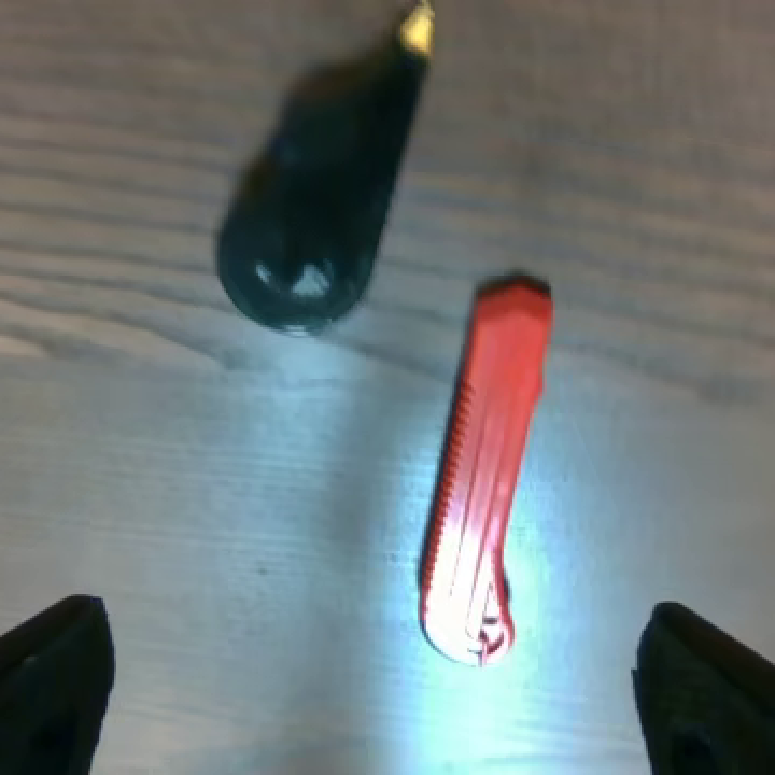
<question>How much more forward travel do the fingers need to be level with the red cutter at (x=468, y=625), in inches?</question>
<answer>4.8in ahead.</answer>
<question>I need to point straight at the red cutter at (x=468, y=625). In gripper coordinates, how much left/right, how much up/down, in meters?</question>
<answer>It's 0.037m to the right and 0.120m down in the gripper's frame.</answer>
